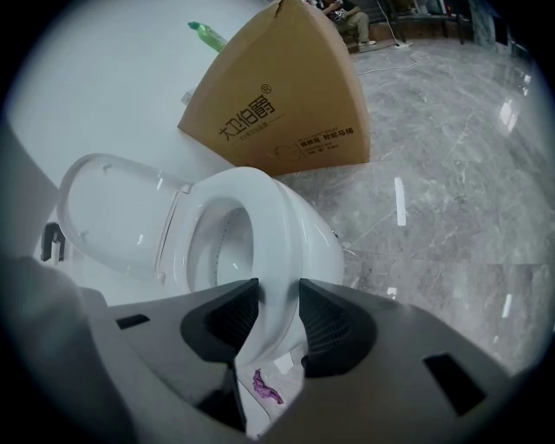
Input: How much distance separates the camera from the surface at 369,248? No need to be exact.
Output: Estimated at 40 centimeters.
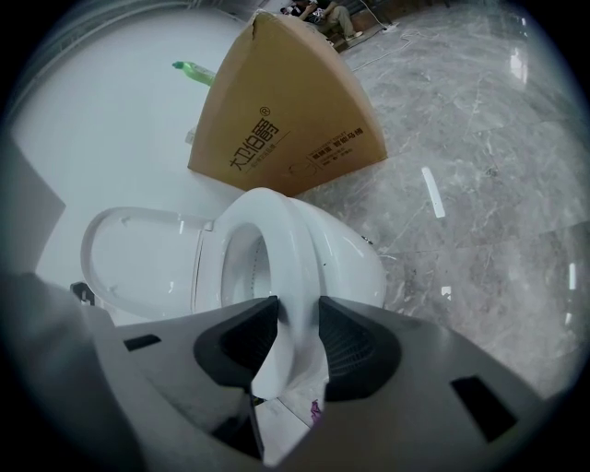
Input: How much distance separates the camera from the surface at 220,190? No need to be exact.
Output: Estimated at 78 centimeters.
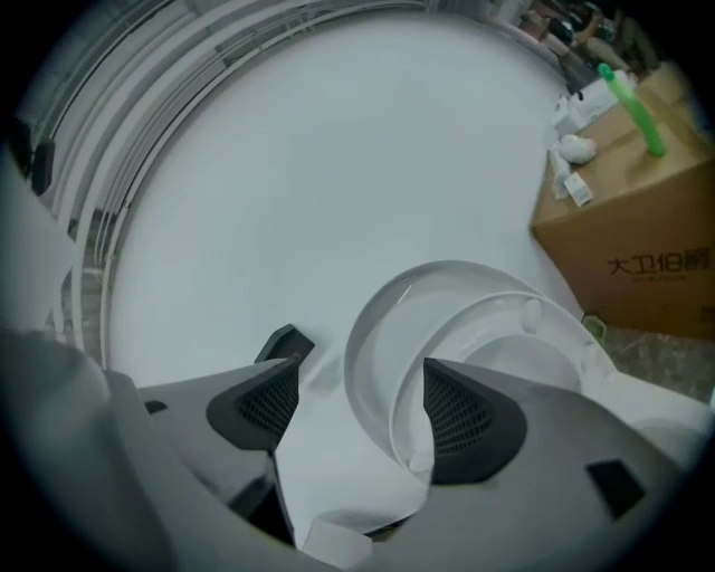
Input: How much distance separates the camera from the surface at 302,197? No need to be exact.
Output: Estimated at 51 centimeters.
